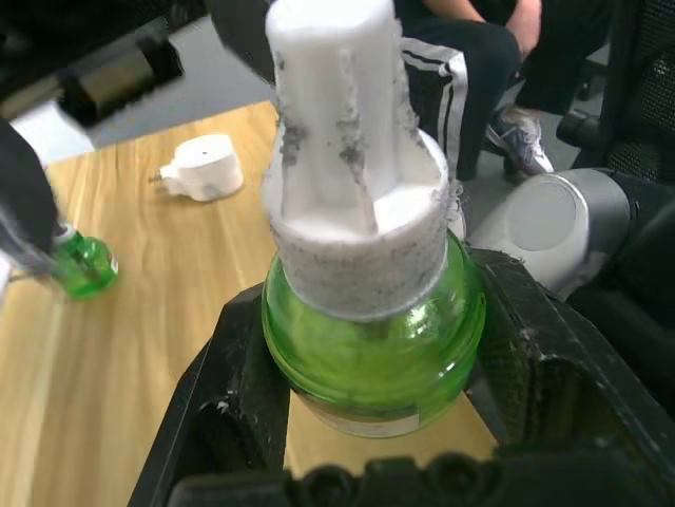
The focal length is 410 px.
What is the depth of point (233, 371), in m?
0.063
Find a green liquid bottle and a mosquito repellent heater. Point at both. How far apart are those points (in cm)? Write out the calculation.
Green liquid bottle: pixel (371, 350), depth ≈ 6.4 cm
Mosquito repellent heater: pixel (204, 168), depth ≈ 39.0 cm
Offset across the image ≈ 16.4 cm
Depth offset = 39.0 - 6.4 = 32.6 cm
Distance = √(offset across the image² + depth offset²) = √(16.4² + 32.6²) = 36.5 cm
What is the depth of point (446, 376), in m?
0.068
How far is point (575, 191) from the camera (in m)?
0.278
